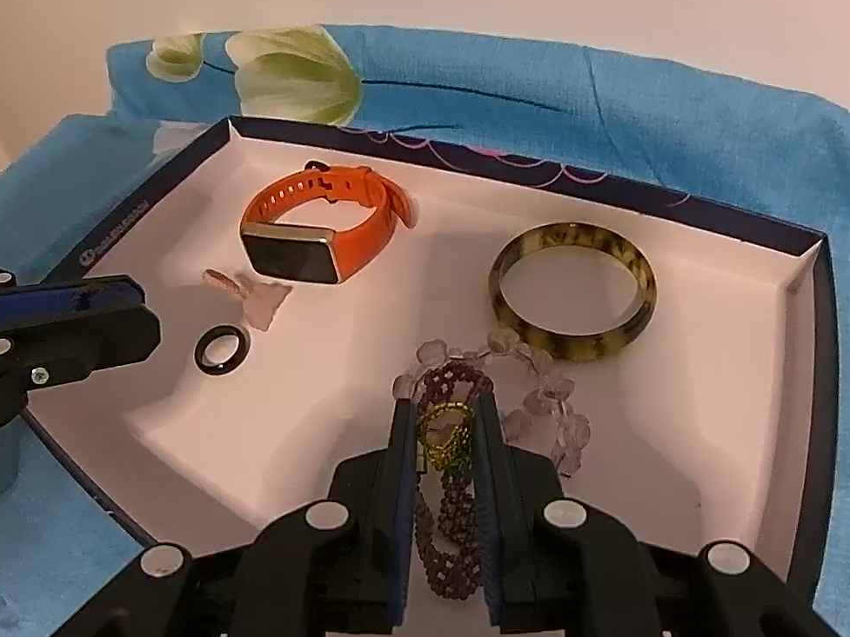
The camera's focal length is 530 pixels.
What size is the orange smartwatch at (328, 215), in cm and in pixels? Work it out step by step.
Real size: about 6.7 cm
Edge pixels: (256, 270), (383, 176)
Size in pixels = sqrt((383 - 256)^2 + (270 - 176)^2) = 158 px
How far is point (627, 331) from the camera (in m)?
0.170
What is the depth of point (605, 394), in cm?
16.3
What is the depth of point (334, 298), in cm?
20.6
